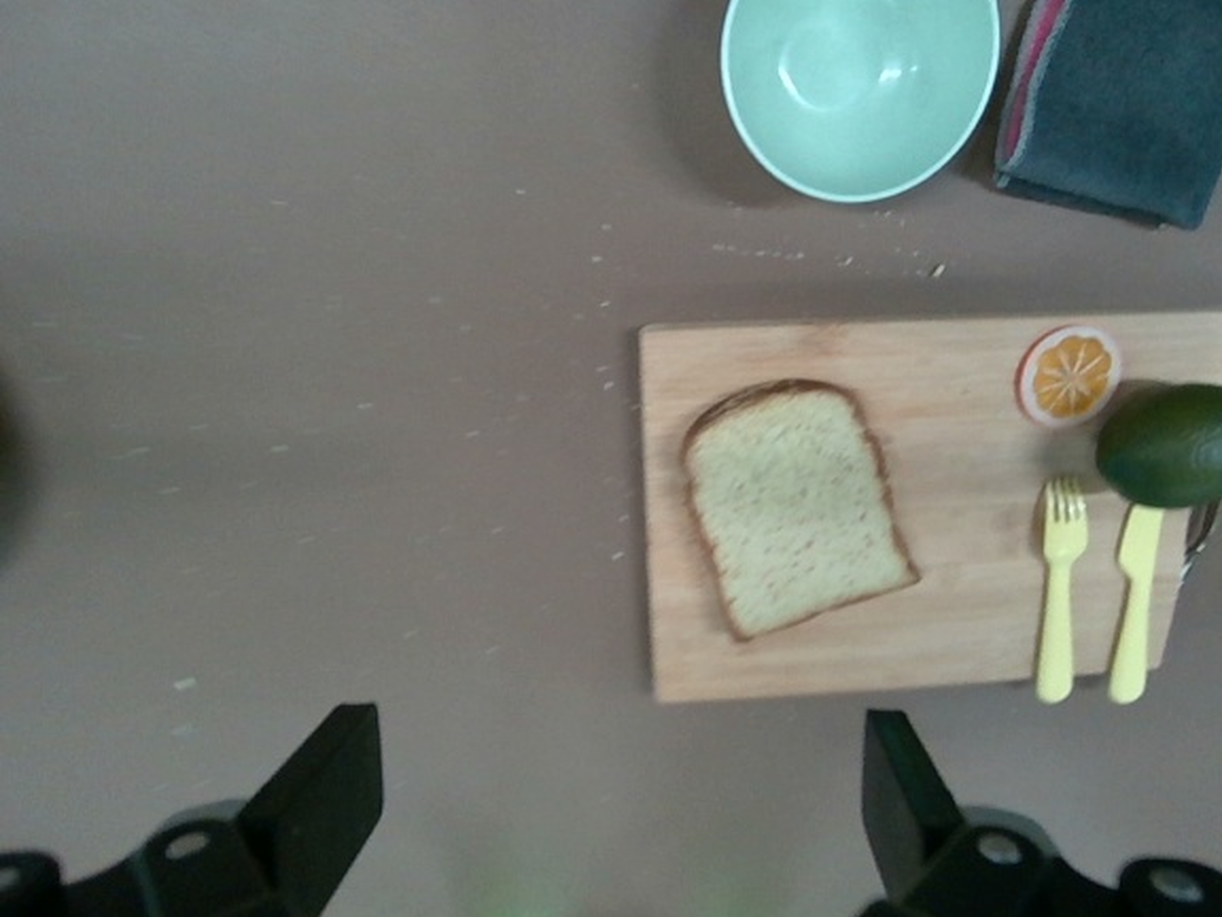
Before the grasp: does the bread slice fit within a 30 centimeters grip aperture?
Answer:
Yes.
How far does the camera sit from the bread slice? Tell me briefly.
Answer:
The z-distance from the camera to the bread slice is 44.4 centimeters.
